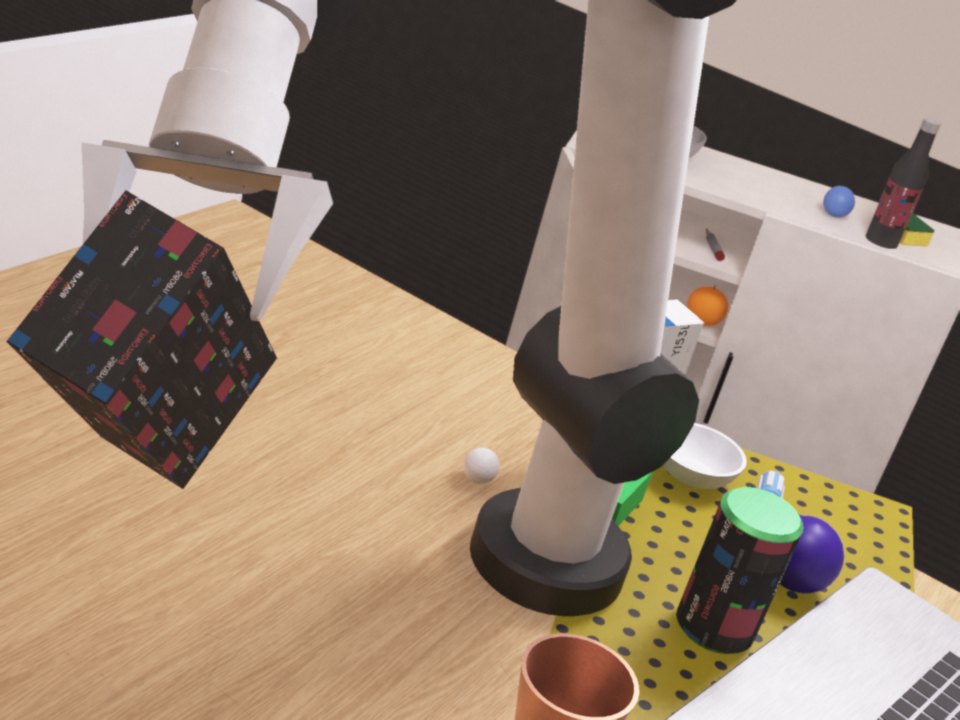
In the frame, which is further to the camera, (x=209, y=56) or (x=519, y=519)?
(x=519, y=519)

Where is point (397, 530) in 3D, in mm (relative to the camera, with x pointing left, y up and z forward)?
(68, -140, 1132)

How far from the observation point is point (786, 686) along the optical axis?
41.72 inches

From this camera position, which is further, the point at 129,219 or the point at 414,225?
the point at 414,225

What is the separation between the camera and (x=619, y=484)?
1.07m

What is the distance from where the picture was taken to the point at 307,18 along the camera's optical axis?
2.819 feet

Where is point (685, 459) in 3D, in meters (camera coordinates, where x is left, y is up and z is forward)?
(-0.198, -0.096, 1.327)

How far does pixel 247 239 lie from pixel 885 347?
1.38m

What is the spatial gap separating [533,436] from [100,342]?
25.73 inches

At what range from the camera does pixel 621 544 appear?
1128 millimetres

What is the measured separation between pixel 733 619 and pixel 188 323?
1.759 ft

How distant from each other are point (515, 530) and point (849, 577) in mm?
331

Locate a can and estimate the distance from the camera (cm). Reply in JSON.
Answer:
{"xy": [738, 570], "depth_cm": 105.0}

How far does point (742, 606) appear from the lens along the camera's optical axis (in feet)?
3.49

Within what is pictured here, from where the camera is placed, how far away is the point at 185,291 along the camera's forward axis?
28.15 inches

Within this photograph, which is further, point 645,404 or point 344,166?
point 344,166

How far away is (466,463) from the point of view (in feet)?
3.96

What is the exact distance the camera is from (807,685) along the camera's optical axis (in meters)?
1.07
